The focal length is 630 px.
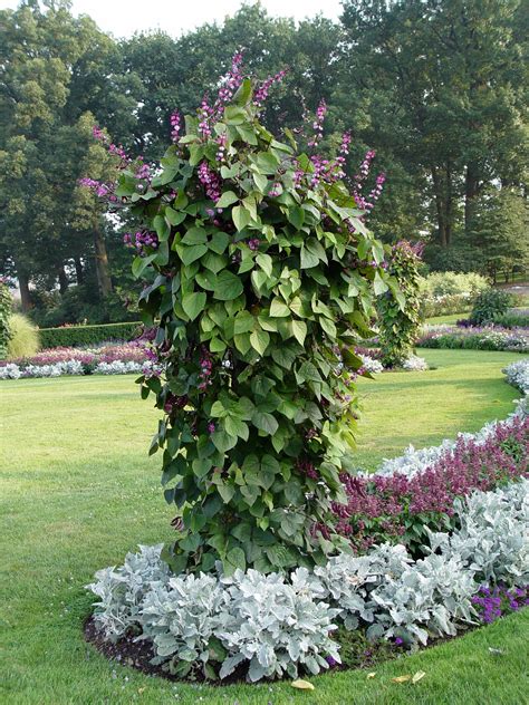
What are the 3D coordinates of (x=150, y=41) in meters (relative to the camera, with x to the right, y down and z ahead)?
(-6.81, -18.49, 37.47)

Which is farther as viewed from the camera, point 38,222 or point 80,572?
point 38,222

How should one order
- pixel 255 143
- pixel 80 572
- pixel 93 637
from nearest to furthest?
pixel 255 143 < pixel 93 637 < pixel 80 572

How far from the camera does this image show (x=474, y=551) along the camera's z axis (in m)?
3.17

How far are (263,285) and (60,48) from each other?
39.1 metres

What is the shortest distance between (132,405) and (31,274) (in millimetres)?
34352

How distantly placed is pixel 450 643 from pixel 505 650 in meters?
0.23

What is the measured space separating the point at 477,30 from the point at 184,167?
38.7 metres

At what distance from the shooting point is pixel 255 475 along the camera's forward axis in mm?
2648

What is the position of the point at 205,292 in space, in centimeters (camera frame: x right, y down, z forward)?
(-24, -24, 253)

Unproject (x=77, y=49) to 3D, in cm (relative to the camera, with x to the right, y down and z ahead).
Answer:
(-1069, -1732, 3600)

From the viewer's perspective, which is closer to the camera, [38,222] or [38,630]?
[38,630]

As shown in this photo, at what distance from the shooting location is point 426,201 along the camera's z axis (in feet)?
131

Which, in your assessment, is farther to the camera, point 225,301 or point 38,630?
point 38,630

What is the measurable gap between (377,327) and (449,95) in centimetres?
2677

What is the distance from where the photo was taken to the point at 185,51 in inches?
1483

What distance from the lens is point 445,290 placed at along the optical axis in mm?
26812

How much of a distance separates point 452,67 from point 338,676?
38.5 metres

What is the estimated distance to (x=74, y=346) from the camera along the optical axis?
23.1 m

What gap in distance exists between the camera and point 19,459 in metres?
6.71

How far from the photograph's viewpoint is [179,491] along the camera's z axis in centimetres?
288

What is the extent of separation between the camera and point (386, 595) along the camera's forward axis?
2824 millimetres

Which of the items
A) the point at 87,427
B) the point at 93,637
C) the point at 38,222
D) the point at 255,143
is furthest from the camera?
the point at 38,222
